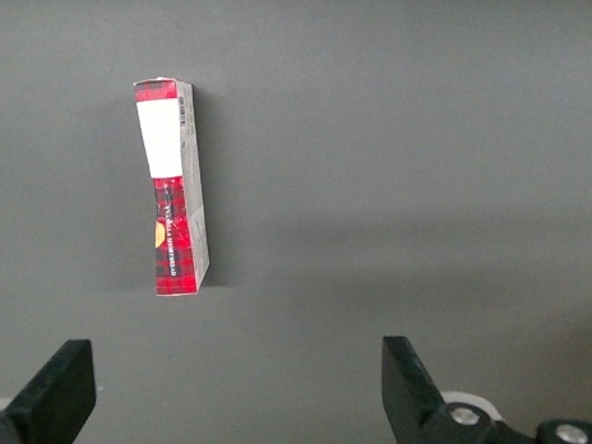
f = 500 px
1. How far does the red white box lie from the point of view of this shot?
45 cm
